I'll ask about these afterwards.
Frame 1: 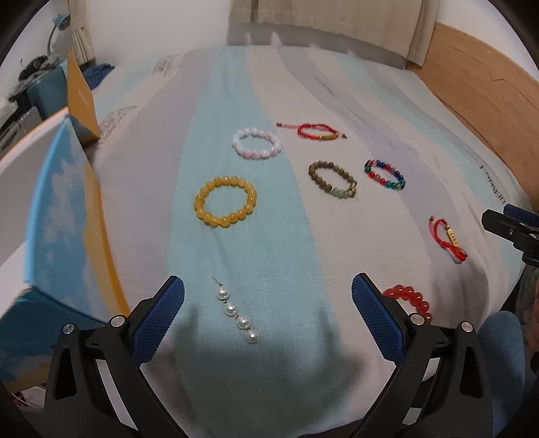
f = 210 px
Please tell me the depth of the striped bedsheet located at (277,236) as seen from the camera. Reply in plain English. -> Depth: 19.9 cm.
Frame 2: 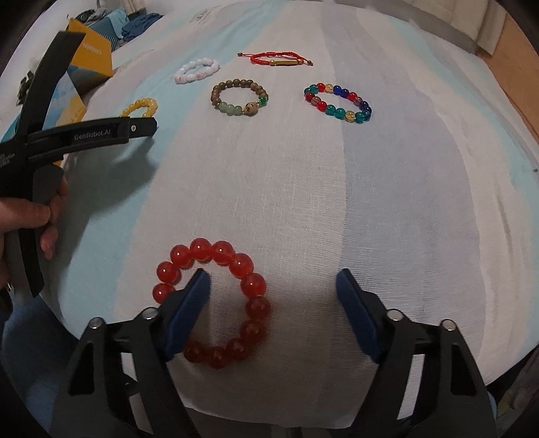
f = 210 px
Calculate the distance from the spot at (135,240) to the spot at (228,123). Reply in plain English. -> About 12.2 cm.
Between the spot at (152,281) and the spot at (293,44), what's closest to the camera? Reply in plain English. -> The closer one is the spot at (152,281).
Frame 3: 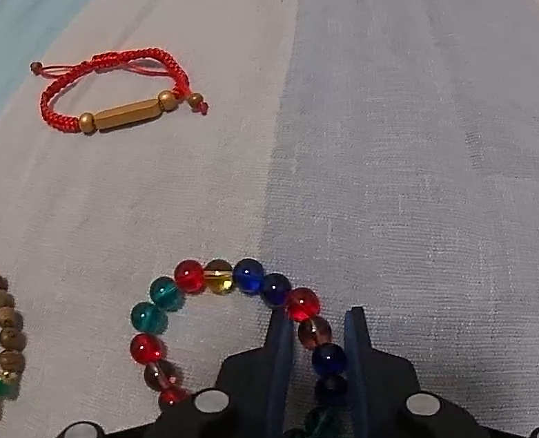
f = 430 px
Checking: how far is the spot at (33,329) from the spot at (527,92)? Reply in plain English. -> Estimated: 21.6 cm.
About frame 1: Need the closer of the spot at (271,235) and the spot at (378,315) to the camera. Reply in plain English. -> The nearer one is the spot at (378,315).
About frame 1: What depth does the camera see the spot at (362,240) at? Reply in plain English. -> 20.2 cm from the camera.
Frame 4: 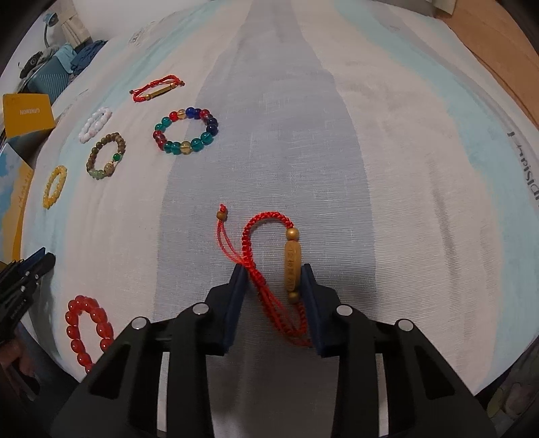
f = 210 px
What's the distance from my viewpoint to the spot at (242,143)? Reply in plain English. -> About 15.4 cm from the camera.
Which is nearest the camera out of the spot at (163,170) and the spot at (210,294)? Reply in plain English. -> It's the spot at (210,294).
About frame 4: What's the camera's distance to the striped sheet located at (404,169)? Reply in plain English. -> Close to 14.0 cm.
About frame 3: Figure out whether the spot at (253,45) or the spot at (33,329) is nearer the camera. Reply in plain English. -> The spot at (33,329) is nearer.
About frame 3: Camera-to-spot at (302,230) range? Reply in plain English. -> Its depth is about 13.4 cm.
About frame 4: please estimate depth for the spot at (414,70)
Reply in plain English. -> Depth: 21.7 cm.
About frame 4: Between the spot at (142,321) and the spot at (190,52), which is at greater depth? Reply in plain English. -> the spot at (190,52)
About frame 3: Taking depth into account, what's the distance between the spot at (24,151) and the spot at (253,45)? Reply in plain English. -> They're about 11.4 cm apart.
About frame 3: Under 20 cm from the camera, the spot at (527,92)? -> yes
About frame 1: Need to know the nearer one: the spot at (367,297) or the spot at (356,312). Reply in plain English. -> The spot at (367,297) is in front.
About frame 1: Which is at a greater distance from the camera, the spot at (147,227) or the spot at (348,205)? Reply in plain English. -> I think the spot at (348,205).
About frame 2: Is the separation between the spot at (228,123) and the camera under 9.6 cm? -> no
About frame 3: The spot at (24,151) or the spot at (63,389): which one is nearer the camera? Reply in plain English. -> That's the spot at (63,389).
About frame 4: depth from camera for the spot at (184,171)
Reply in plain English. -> Looks like 14.7 cm.
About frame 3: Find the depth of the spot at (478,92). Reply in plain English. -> That's 15.6 cm.
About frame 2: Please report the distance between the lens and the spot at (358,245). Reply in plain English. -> Around 12.0 cm.
